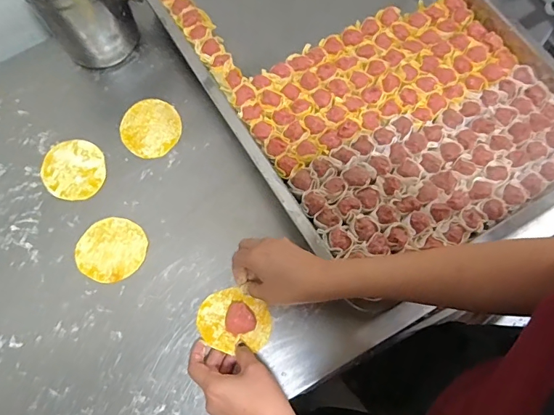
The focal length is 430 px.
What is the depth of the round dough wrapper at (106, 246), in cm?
54.1
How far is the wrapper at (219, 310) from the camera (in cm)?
50.2
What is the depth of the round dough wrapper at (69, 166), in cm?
57.0
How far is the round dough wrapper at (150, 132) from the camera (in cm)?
58.6
